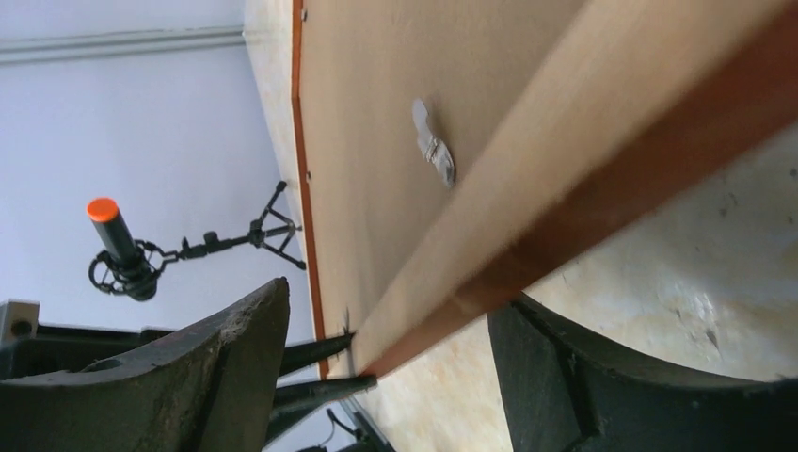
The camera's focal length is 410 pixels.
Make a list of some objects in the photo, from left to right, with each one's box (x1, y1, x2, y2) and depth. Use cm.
silver metal piece: [0, 299, 40, 346]; 14.0 cm
silver metal piece: [0, 26, 245, 66]; 75.5 cm
black orange cylinder: [87, 198, 156, 301]; 61.1 cm
silver metal piece: [339, 307, 357, 377]; 19.2 cm

